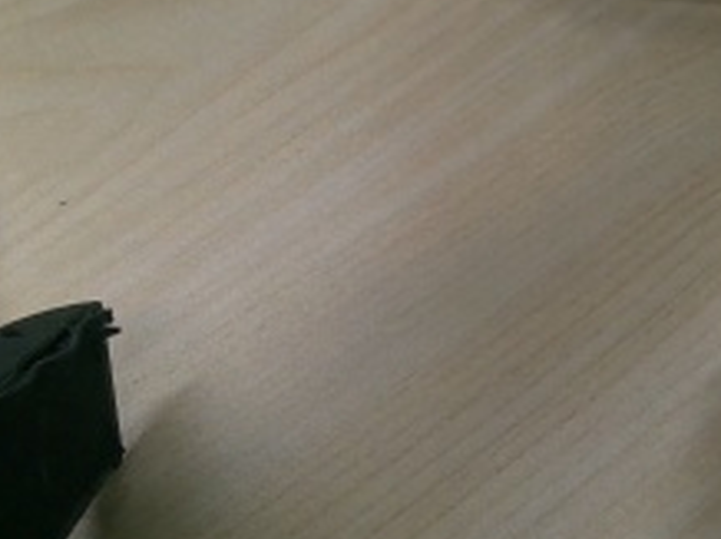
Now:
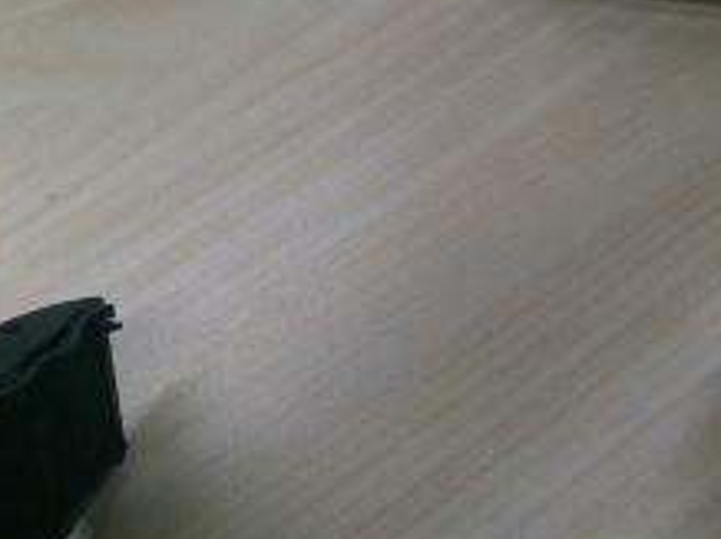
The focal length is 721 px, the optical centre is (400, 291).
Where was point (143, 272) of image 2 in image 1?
[156, 277]
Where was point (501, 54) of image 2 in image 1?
[508, 47]
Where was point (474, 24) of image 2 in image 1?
[481, 17]
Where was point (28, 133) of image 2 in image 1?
[36, 138]
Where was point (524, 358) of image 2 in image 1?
[537, 356]
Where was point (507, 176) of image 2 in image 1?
[517, 172]
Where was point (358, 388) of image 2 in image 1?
[373, 389]
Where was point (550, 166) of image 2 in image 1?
[560, 161]
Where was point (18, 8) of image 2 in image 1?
[21, 10]
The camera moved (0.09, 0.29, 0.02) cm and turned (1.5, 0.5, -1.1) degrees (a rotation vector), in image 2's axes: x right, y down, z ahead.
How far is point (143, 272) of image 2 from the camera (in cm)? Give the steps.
Match in image 1: (156, 277)
Lens distortion: small
Corrected for the turn = (156, 277) rotated by (-1.5, -0.5, 1.1) degrees = (149, 291)
Shift in y = 291 − 272 = 19 px
Pixels from centre = 291 − 291 = 0 px
Depth = (focal length × move down − pixels from centre × move ahead) / shift = (721 × 0.29 − 0 × 0.02) / 19 = (209.09 − 0) / 19 = 209.09 / 19 = 11.0 cm
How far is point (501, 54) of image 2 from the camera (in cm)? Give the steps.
Match in image 1: (508, 47)
Lens distortion: small
Corrected for the turn = (508, 47) rotated by (-1.5, -0.5, 1.1) degrees = (505, 70)
Shift in y = 70 − 54 = 16 px
Pixels from centre = 70 − 291 = -221 px
Depth = (focal length × move down − pixels from centre × move ahead) / shift = (721 × 0.29 − (-221) × 0.02) / 16 = (209.09 − (-4.42)) / 16 = 213.51 / 16 = 13.3 cm
